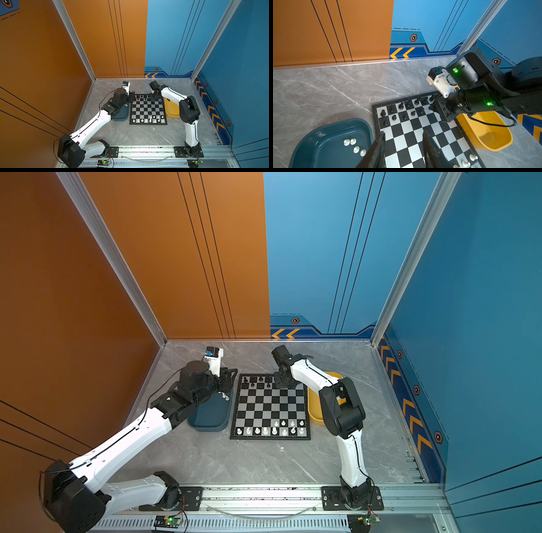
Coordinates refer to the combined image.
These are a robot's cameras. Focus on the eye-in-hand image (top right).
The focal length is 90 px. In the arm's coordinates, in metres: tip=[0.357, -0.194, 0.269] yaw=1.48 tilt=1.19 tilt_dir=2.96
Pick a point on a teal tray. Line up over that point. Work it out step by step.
Teal tray: pixel (320, 139)
Spot straight below the gripper: (385, 159)
Gap right in the picture ≈ -0.182 m
Gap up in the picture ≈ 0.039 m
Picture right, in the arm's axes = (cos(yaw), sin(yaw)) = (cos(1.48), sin(1.48)) = (0.091, 0.996)
Picture up, in the arm's axes = (-sin(yaw), cos(yaw)) = (-0.996, 0.091)
Move = gap right × picture right + gap up × picture up = -0.182 × (0.091, 0.996) + 0.039 × (-0.996, 0.091) = (-0.055, -0.178) m
New position = tip + move = (0.357, -0.194) + (-0.055, -0.178) = (0.302, -0.372) m
Distance to move = √((-0.055)² + (-0.178)²) = 0.186 m
Lined up to begin with (within 0.02 m)? 0.186 ≥ 0.02, so no
